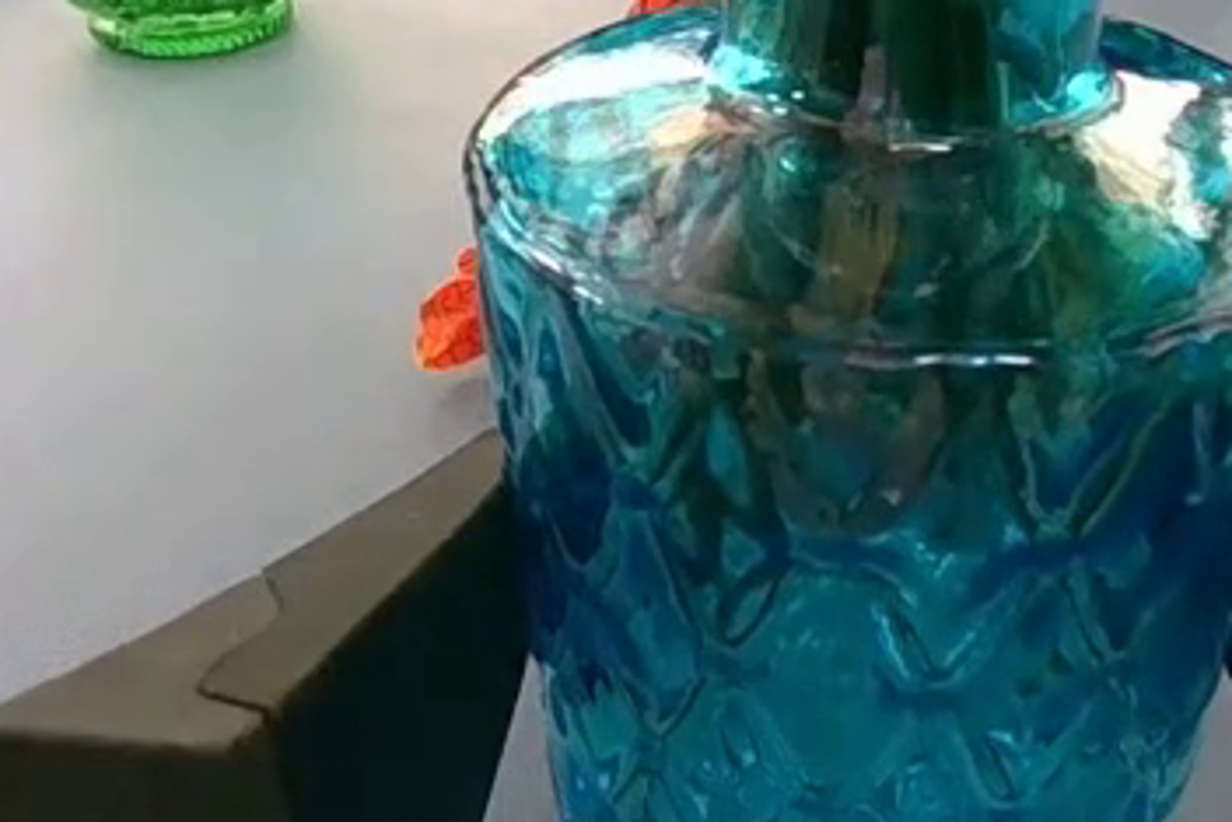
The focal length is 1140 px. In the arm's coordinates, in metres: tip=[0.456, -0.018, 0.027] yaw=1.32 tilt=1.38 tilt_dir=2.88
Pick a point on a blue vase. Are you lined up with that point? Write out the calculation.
Blue vase: at (918, 236)
Where the gripper would land, going straight down: (833, 770)
Error right in the image ≈ -0.003 m
Error up in the image ≈ -0.020 m (measured in the arm's xy plane; from this camera angle, the point appears above the landing spot)
Image right, in the arm's axes = (cos(yaw), sin(yaw)) = (cos(1.32), sin(1.32)) = (0.248, 0.969)
Image up, in the arm's axes = (-sin(yaw), cos(yaw)) = (-0.969, 0.248)
Move = error right × image right + error up × image up = -0.003 × (0.248, 0.969) + (-0.020) × (-0.969, 0.248) = (0.019, -0.008) m
Target = tip + move = (0.456, -0.018) + (0.019, -0.008) = (0.475, -0.026) m
Length of the move = √(0.019² + (-0.008)²) = 0.021 m
Lined up (within 0.02 m)? 0.021 ≥ 0.02, so no
